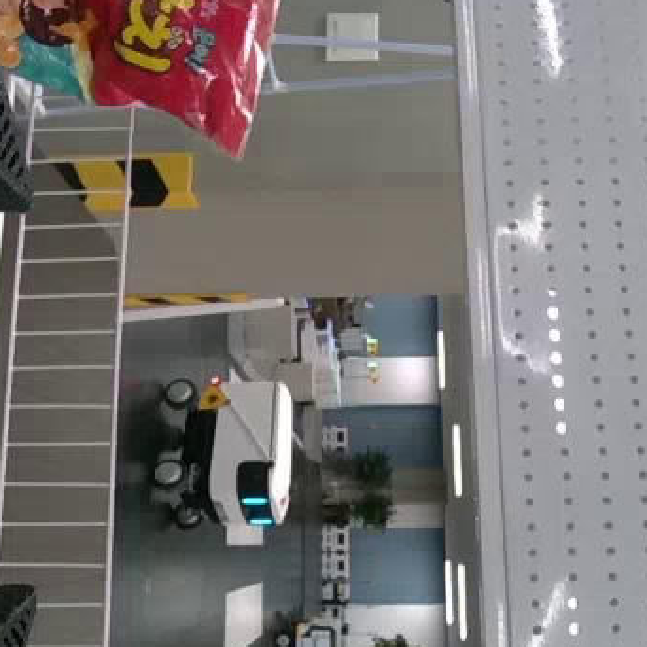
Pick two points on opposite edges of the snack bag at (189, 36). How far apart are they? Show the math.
Actual size ≈ 11.8 cm
Edges: (92, 16), (266, 53)
Apparent size = sqrt((266 - 92)^2 + (53 - 16)^2) = 178 px
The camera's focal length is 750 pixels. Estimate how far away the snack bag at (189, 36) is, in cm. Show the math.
Depth = focal length * actual size / apparent size = 750 * 11.8 / 178 = 49.7 cm
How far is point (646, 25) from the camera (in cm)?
55.2
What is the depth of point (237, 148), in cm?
51.0
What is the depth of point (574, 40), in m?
0.550
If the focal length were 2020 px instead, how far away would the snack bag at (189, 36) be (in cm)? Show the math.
Depth = focal length * actual size / apparent size = 2020 * 11.8 / 178 = 133.9 cm
